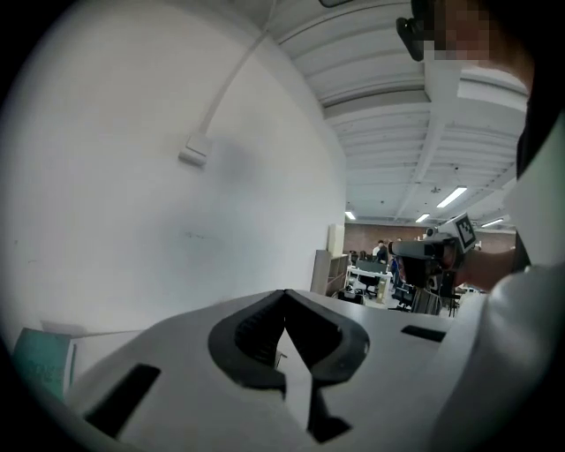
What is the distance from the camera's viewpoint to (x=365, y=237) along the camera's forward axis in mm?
5709

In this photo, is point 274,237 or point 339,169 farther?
point 339,169

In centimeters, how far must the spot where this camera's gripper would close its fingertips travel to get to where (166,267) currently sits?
41.6

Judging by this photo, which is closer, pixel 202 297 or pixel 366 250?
pixel 202 297

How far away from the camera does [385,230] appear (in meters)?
5.314

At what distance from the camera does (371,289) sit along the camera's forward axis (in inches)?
135.09

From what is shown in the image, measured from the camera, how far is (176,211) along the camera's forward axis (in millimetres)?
336

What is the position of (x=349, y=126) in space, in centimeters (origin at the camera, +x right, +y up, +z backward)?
(89.5, 133.9, -145.8)

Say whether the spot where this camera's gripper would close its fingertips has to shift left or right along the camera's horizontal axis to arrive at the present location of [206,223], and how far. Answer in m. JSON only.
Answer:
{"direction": "left", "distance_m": 0.269}

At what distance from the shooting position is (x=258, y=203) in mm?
599

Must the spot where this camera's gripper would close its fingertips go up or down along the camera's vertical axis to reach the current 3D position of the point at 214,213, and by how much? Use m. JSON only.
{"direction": "up", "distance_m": 0.096}

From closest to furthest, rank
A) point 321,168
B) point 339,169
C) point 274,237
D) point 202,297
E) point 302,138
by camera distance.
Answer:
point 202,297 < point 274,237 < point 302,138 < point 321,168 < point 339,169

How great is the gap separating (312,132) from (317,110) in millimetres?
395

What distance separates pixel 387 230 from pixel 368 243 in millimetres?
1093

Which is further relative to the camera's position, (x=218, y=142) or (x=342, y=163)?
(x=342, y=163)

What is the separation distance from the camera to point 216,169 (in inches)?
16.84

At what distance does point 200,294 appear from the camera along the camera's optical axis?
39.7 cm

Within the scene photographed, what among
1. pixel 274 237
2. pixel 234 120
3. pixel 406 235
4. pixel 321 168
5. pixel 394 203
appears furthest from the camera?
pixel 406 235

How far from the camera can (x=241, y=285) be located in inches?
21.22

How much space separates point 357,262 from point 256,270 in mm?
3701

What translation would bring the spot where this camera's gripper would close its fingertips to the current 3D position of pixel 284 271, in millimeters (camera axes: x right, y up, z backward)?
(2, -230, -679)

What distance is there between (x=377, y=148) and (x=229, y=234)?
2.462 metres

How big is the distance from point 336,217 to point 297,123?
46.58 inches

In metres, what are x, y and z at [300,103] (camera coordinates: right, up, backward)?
(0.141, 0.977, -0.847)

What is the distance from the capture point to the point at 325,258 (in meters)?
1.088

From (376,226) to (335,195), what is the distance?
546.9 cm

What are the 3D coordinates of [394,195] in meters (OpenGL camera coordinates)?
(3.258, 0.873, -3.206)
